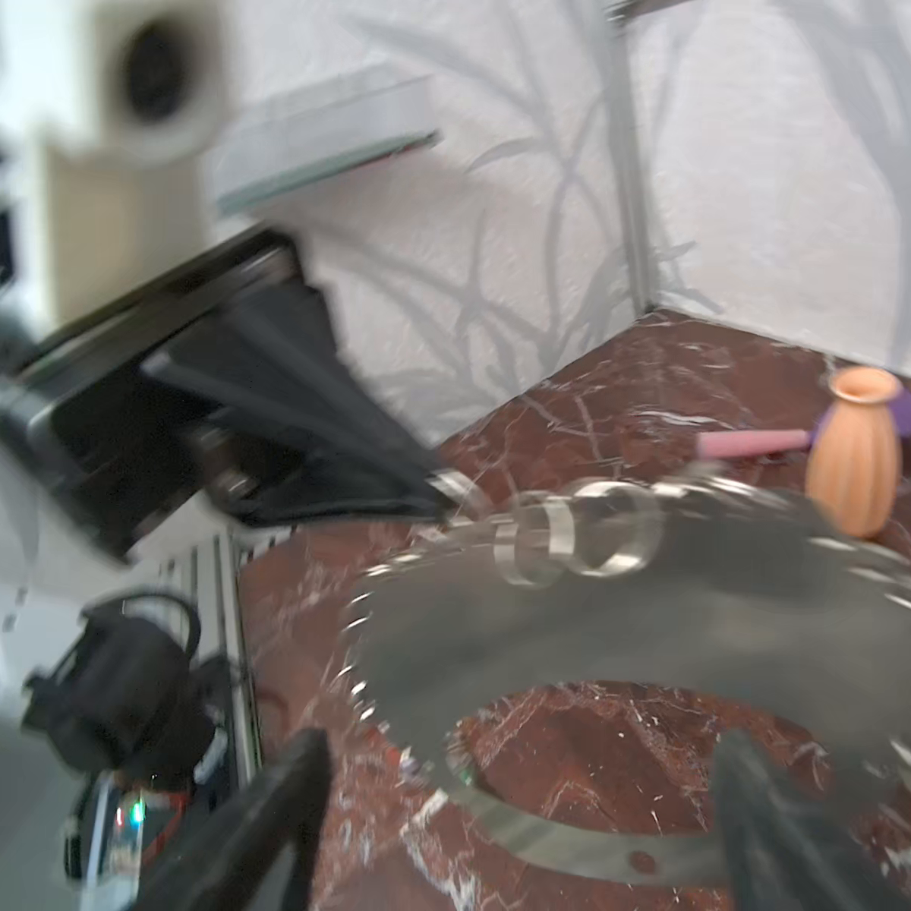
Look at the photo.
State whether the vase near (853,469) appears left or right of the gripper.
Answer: right
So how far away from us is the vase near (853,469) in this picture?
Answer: 37.7 centimeters
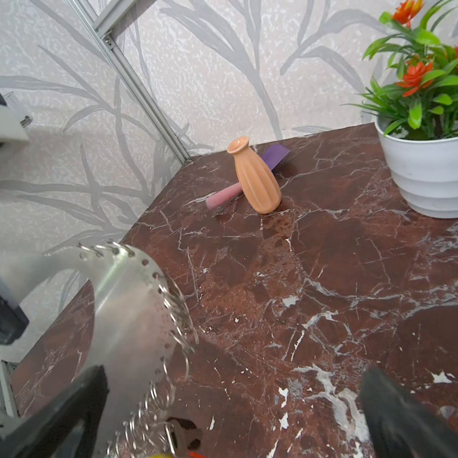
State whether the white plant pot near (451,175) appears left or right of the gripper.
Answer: right
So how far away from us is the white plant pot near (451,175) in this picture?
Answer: 24.4 centimeters
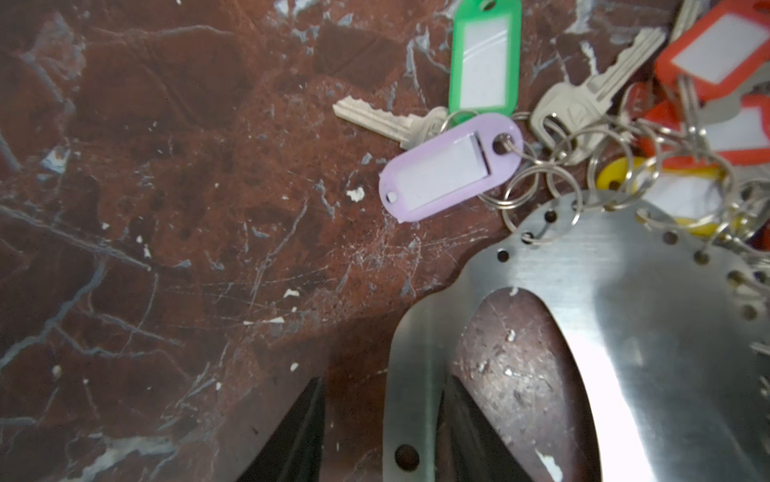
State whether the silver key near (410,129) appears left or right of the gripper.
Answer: right
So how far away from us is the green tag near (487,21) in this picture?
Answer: 9.6 centimeters
